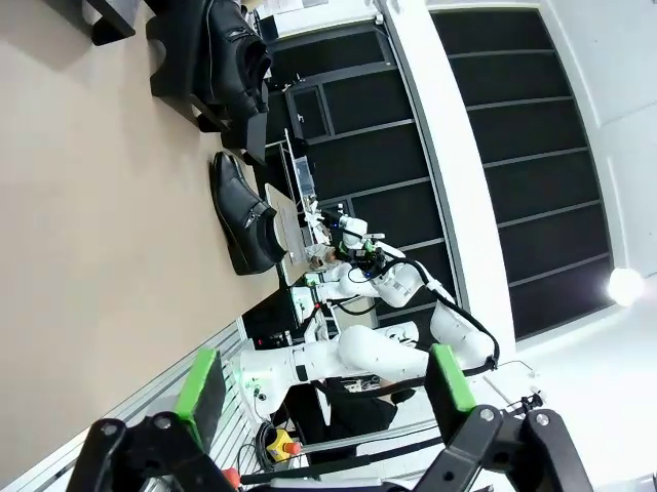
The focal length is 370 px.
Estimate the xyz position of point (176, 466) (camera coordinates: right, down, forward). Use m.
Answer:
(-0.041, 0.058, 0.082)

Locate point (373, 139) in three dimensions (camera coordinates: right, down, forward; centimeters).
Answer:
(60.1, -148.2, 474.3)

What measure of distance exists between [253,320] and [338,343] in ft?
4.002

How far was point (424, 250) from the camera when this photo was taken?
468.8cm

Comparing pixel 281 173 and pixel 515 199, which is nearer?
pixel 515 199

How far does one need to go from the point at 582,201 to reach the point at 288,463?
16.115 ft

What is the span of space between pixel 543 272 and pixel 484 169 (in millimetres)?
1526

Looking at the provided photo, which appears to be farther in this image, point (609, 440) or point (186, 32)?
point (609, 440)

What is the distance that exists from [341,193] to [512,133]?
2.410 metres

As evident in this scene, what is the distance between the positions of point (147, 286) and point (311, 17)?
18.284 ft

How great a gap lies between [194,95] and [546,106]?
5154 mm

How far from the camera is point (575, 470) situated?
6.9cm

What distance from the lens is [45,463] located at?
0.914 ft

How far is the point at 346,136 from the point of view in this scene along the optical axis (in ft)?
15.672

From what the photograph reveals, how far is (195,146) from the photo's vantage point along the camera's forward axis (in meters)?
0.683

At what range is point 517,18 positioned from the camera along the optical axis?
4.222 metres

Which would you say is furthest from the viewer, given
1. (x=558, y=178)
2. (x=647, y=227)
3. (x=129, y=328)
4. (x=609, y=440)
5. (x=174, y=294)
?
(x=558, y=178)

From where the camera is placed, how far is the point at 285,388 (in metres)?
1.004

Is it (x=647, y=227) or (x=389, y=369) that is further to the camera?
(x=647, y=227)

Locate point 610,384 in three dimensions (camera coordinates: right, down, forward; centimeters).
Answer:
(277.0, 130.6, 272.3)

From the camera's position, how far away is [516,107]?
422.7 centimetres

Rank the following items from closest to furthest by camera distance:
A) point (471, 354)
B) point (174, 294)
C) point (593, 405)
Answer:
1. point (174, 294)
2. point (471, 354)
3. point (593, 405)

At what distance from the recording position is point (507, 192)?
4.252 meters
